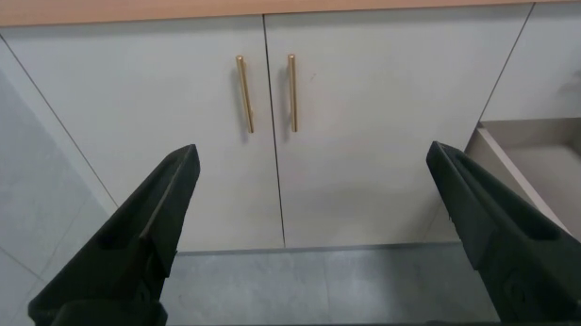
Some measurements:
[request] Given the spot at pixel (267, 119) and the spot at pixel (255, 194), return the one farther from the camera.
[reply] spot at pixel (255, 194)
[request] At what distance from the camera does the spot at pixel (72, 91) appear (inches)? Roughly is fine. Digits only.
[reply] 20
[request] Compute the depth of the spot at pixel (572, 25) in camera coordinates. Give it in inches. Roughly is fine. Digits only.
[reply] 19
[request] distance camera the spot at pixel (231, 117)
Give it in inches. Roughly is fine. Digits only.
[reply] 22
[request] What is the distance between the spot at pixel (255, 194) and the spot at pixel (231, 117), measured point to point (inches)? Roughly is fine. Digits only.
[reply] 9
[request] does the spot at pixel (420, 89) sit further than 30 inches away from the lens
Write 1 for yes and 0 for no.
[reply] 0
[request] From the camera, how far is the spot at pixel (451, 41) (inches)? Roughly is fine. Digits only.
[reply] 19
